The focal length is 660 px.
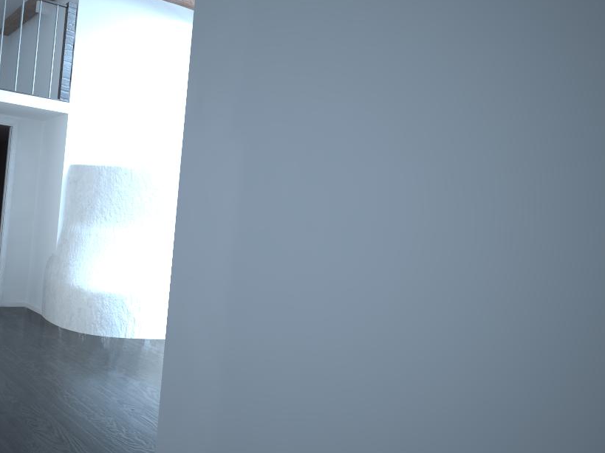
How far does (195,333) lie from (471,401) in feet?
1.37

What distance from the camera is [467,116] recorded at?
0.50 metres

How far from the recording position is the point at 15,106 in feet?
21.6

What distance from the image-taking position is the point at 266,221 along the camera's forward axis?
700 mm

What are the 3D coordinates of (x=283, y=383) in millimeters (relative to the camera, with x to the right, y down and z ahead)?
(-19, 156, 654)

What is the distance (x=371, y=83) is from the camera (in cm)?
58

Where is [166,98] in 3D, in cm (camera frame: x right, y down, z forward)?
(-154, -145, 740)

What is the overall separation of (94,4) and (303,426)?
7.08 m

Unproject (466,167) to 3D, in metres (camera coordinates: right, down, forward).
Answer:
(0.12, -0.04, 0.49)

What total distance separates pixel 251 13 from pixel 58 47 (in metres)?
7.17

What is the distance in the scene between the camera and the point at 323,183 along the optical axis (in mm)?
628

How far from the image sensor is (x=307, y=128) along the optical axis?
2.15 feet

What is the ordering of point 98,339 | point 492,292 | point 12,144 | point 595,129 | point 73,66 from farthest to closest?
point 12,144 → point 73,66 → point 98,339 → point 492,292 → point 595,129

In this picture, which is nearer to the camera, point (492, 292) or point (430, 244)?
point (492, 292)

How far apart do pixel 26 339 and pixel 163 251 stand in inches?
56.4

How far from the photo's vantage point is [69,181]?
22.2ft

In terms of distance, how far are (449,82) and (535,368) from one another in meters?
0.22

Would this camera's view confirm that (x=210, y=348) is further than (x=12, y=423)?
No

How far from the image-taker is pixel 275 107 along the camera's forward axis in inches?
27.6

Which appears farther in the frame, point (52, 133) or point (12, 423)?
point (52, 133)

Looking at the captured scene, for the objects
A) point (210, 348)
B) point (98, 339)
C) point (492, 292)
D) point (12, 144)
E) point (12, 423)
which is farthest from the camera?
point (12, 144)

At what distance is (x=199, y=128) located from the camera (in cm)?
84

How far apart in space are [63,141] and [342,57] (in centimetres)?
673
